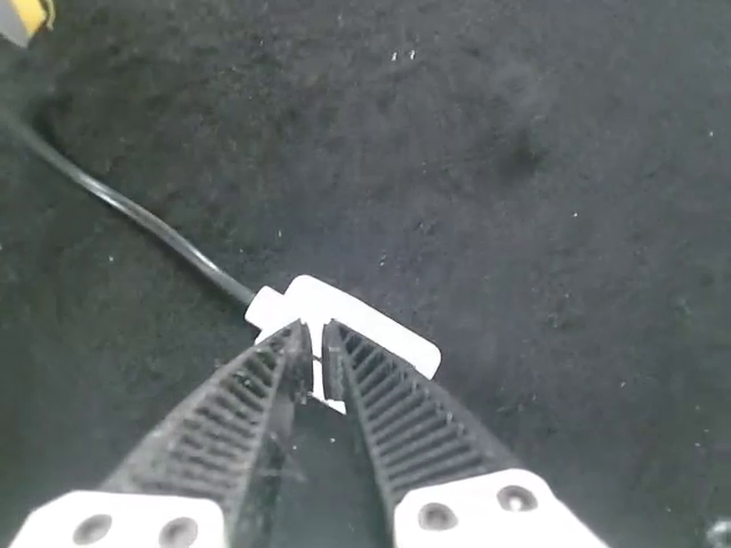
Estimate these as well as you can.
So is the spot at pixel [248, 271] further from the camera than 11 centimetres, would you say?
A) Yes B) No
A) Yes
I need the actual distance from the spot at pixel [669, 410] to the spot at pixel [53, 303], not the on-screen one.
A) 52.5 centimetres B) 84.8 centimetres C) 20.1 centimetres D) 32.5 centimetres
C) 20.1 centimetres
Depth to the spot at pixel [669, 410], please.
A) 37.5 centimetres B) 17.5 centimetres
B) 17.5 centimetres
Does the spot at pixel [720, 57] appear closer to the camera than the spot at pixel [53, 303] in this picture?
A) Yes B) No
B) No
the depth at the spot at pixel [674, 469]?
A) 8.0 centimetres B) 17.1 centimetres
B) 17.1 centimetres
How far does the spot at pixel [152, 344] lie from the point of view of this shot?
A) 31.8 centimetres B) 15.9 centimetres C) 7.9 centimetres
B) 15.9 centimetres
